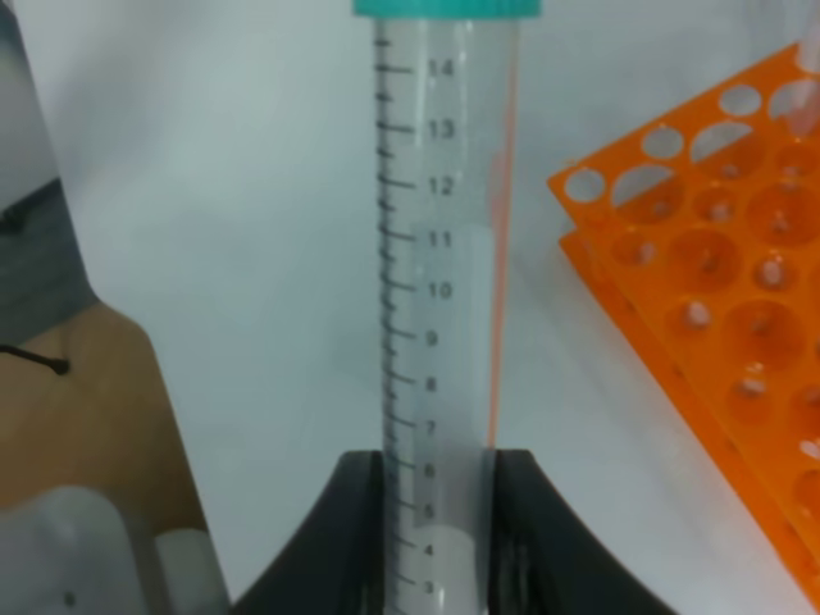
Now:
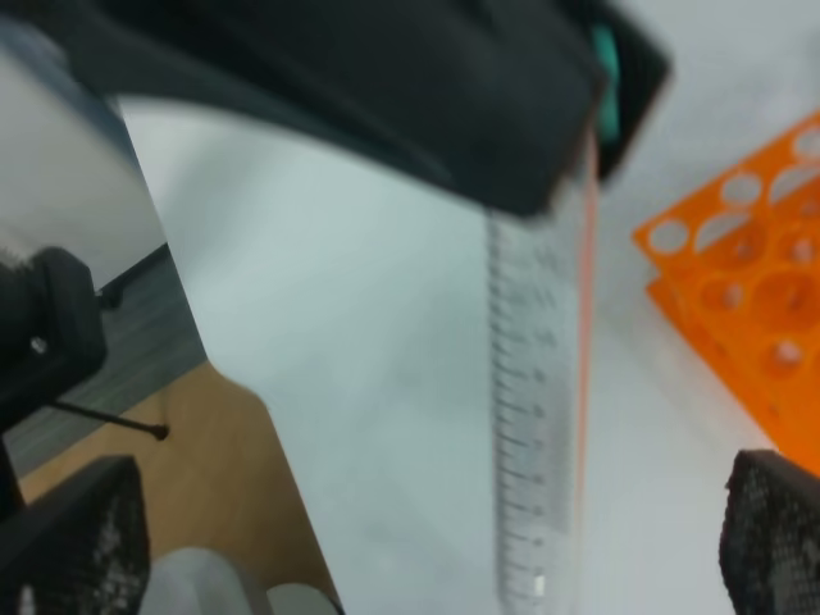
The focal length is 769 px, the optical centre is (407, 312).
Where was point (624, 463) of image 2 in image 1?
[523, 419]
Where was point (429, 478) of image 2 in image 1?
[322, 426]
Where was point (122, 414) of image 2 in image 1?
[20, 345]
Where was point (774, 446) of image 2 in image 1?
[673, 410]
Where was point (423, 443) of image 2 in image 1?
[318, 390]
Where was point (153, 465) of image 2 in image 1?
[49, 399]
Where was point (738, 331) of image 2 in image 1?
[647, 288]
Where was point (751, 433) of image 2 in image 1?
[656, 399]
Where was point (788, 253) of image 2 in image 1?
[706, 211]
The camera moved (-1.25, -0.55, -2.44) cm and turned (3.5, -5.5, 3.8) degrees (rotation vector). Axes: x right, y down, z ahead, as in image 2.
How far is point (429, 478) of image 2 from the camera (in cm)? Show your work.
In image 1: (322, 426)
Lens distortion: small
With the camera's turn undone = (322, 426) rotated by (-3.5, 5.5, -3.8) degrees = (405, 477)
Shift in x = 405 - 429 = -24 px
Pixels from centre = 405 - 407 = -2 px
Depth = (focal length × move right - pixels from centre × move ahead) / shift = (769 × (-1.25) - (-2) × (-2.44)) / (-24) = (-961.25 - 4.88) / (-24) = -966.13 / (-24) = 40.3 cm
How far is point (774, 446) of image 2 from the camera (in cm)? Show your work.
In image 1: (673, 410)
Lens distortion: small
With the camera's turn undone = (673, 410) rotated by (-3.5, 5.5, -3.8) degrees = (770, 442)
Shift in x = 770 - 774 = -4 px, too small to triangulate
Depth ≈ 34.3 cm
